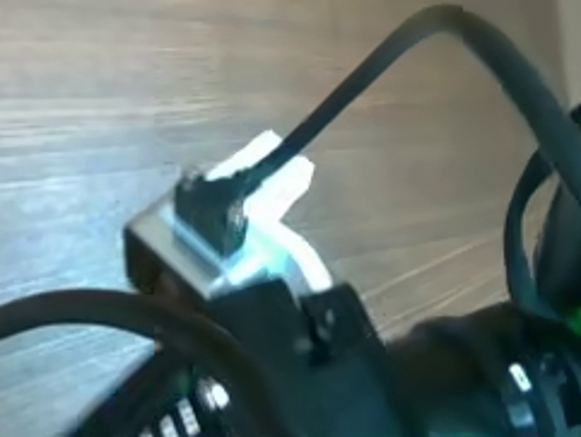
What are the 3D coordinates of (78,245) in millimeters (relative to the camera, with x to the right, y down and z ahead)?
(-89, 11, 330)

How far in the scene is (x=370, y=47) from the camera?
53.4 centimetres

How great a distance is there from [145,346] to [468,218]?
1.167 feet

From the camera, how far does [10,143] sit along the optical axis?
310 millimetres

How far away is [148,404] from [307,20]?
1.166 ft

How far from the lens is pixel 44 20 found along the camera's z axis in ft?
1.073

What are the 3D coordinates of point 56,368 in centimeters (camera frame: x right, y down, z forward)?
(-9.5, 6.1, 31.7)

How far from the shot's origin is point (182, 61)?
1.278ft

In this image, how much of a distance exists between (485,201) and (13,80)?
45.0 cm

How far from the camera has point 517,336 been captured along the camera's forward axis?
205mm

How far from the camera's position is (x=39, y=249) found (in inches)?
12.40

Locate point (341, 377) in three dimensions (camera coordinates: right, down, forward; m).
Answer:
(0.011, 0.036, 0.176)

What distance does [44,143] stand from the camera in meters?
0.322

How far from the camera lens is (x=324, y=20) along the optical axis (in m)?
0.490

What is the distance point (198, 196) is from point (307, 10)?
280 millimetres

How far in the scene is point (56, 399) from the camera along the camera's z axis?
31.5 centimetres

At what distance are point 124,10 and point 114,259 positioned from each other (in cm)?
11.4

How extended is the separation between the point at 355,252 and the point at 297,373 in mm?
330
